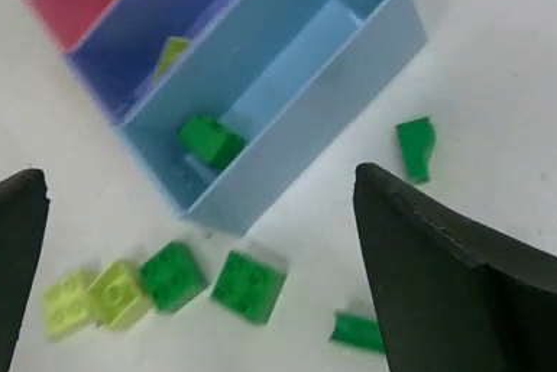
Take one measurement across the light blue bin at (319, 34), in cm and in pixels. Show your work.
True size ≈ 9.7 cm
Edges: (211, 22), (333, 135)
Size in the image = sqrt((333 - 211)^2 + (135 - 22)^2) = 166 px
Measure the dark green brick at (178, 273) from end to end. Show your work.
True size ≈ 3.5 cm
Edges: (147, 290), (197, 263)
Size in the image = sqrt((197 - 147)^2 + (290 - 263)^2) = 57 px
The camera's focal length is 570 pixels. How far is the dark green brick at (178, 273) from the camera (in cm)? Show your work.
Distance from the camera = focal length * true size / size in the image = 570 * 3.5 / 57 = 35.0 cm
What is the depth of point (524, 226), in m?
0.284
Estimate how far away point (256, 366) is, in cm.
32.3
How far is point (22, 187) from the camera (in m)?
0.131
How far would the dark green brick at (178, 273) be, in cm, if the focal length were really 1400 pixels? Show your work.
Distance from the camera = focal length * true size / size in the image = 1400 * 3.5 / 57 = 86.0 cm
